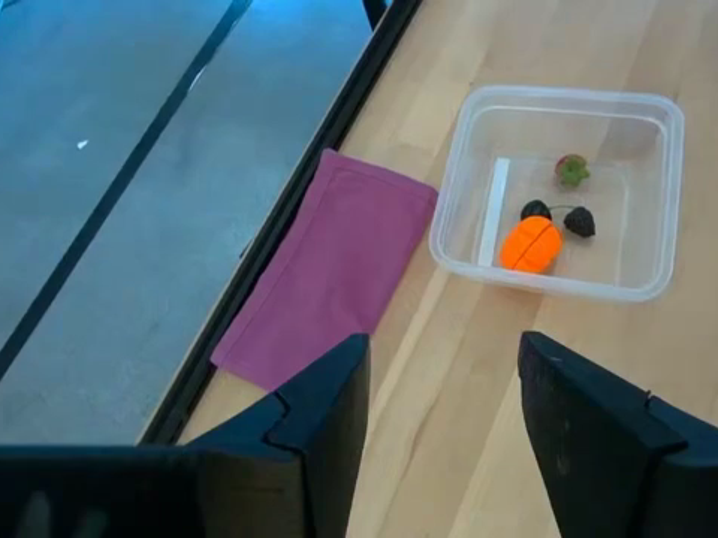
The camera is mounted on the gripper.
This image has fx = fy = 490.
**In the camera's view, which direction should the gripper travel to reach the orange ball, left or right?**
right

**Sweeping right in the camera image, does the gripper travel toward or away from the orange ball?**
toward

